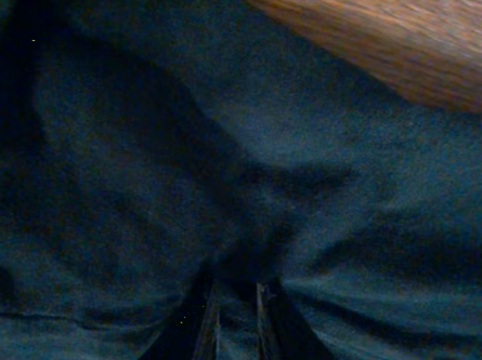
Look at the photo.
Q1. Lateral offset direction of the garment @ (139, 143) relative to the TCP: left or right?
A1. left

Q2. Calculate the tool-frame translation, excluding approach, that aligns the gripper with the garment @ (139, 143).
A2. left by 26 millimeters, then up by 37 millimeters

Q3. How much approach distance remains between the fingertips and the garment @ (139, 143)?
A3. 15 millimeters

